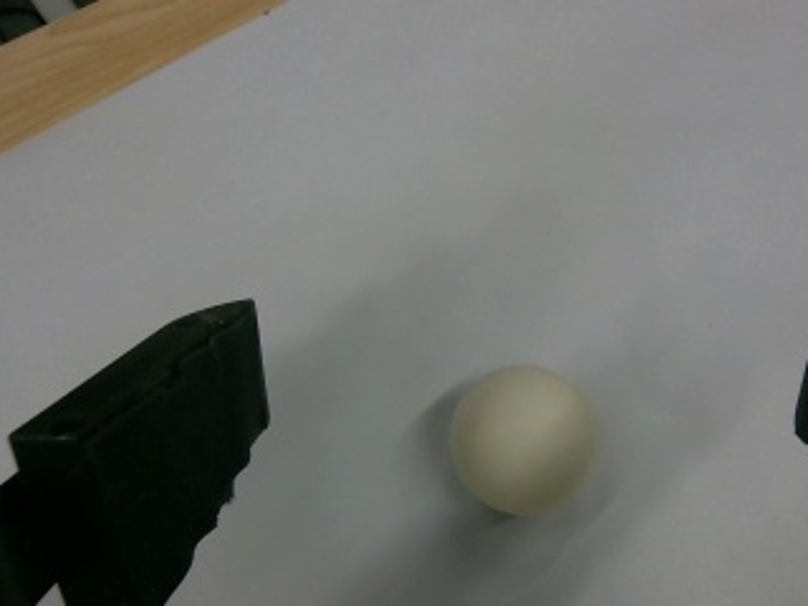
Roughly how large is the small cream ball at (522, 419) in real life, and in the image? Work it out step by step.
Real span ~ 3.8 cm
Edges: (522, 367), (522, 513)
Apparent span = 513 - 367 = 146 px
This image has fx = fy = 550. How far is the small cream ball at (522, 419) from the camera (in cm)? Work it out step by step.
Depth = focal length * real span / apparent span = 550 * 3.8 / 146 = 14.3 cm
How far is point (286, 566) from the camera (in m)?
0.155
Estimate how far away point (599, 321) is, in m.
0.189
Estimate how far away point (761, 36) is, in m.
0.251
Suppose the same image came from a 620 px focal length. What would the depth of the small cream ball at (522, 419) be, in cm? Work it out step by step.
Depth = focal length * real span / apparent span = 620 * 3.8 / 146 = 16.1 cm
